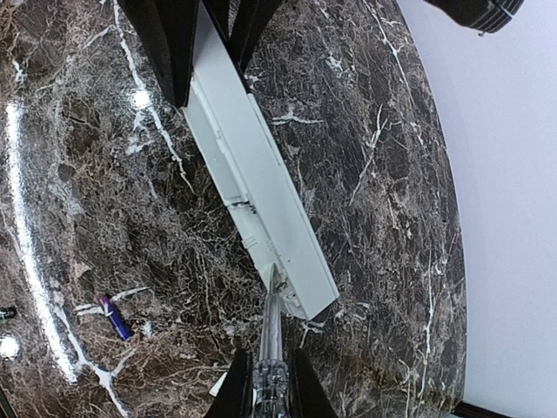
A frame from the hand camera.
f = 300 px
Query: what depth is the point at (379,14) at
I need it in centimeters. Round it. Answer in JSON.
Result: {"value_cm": 43}
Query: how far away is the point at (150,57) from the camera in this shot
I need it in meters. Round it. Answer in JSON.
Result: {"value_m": 0.11}
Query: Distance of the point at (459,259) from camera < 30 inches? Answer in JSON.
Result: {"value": true}
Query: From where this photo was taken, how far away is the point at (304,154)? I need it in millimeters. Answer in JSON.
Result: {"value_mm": 329}
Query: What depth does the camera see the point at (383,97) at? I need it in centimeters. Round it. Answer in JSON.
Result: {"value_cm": 40}
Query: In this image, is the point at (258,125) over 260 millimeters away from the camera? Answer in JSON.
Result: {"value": false}
